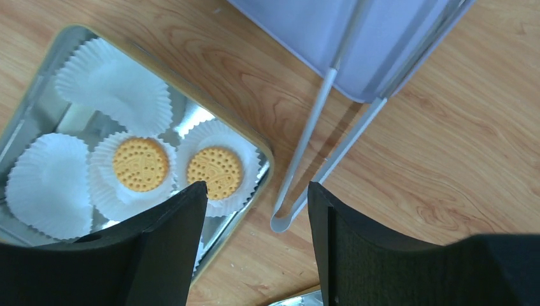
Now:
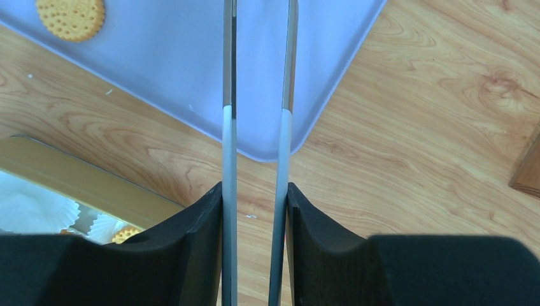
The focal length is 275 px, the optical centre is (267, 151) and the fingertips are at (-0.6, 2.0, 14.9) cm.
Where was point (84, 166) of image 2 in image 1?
[180, 79]
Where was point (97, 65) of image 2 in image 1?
out of view
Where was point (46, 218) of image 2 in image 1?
[137, 124]
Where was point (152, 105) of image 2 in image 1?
[261, 27]
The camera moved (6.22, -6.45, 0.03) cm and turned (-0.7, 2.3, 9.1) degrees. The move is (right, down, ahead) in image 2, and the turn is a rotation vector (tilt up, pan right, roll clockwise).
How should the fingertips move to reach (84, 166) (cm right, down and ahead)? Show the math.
Match in image 1: (180, 79)
Lens distortion: small
Without the rotation = (180, 79) rotated by (0.7, -2.3, -9.1) degrees = (157, 90)
Parallax in y = 90 - 166 = -76 px
Pixels from centre = 90 - 151 = -61 px
Depth = (focal length * move down - pixels from centre * move ahead) / parallax = (275 * (-6.45) - (-61) * 0.03) / (-76) = (-1773.75 - (-1.83)) / (-76) = -1771.92 / (-76) = 23.3 cm
Right of the camera ~ -15.7 cm
Down from the camera ~ 1.2 cm
Offset = (right, down, depth) - fingertips = (-15.7, 1.2, 23.3) - (-0.6, 2.0, 14.9) = (-15.1, -0.8, 8.4) cm
Between the fingers? no
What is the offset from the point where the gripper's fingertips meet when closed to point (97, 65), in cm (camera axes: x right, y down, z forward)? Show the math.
Match in image 1: out of view, so can't triangulate
Estimated depth ~ 22.3 cm
Right of the camera ~ -14.0 cm
Down from the camera ~ -7.1 cm
Offset = (right, down, depth) - fingertips = (-14.0, -7.1, 22.3) - (-0.6, 2.0, 14.9) = (-13.4, -9.1, 7.4) cm
Between the fingers? no
